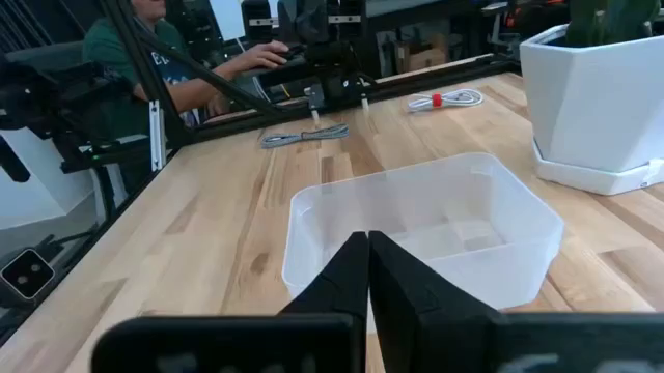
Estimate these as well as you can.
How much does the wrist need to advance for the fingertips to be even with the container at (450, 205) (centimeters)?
22.2 centimeters

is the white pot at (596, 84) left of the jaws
No

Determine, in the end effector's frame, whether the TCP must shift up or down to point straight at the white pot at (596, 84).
Up

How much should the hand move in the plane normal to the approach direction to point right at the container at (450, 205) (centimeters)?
Right: 10.5 centimeters; down: 8.4 centimeters

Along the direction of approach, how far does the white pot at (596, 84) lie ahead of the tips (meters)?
0.199 meters

